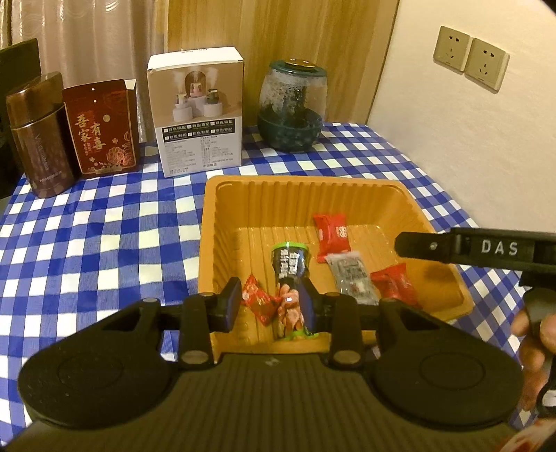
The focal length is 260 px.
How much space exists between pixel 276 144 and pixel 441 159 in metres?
0.358

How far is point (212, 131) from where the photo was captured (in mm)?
368

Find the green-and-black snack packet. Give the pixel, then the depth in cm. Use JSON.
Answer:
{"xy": [290, 274], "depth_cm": 26.2}

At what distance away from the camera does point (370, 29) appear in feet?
1.462

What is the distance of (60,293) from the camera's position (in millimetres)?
221

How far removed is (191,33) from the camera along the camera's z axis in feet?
1.153

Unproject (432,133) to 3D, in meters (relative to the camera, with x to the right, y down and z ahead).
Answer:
(0.354, -0.190, 0.468)

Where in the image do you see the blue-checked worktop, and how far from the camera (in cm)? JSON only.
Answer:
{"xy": [104, 243], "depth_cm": 28.5}

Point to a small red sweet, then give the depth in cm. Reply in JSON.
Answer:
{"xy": [257, 300], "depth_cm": 24.0}

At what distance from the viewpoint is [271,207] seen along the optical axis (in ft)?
1.068

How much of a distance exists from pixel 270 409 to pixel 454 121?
574 millimetres

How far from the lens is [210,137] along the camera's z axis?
1.227 feet

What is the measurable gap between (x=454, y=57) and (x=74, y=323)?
741mm

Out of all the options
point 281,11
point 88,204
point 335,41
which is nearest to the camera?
point 88,204

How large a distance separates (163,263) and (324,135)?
438mm

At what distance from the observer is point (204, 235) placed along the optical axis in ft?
0.781

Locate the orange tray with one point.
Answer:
(222, 222)

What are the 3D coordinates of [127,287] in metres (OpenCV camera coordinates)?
(-0.161, 0.076, 0.250)

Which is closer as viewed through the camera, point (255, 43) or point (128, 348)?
point (128, 348)

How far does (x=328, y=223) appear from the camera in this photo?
317 mm

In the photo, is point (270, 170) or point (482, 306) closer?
point (482, 306)
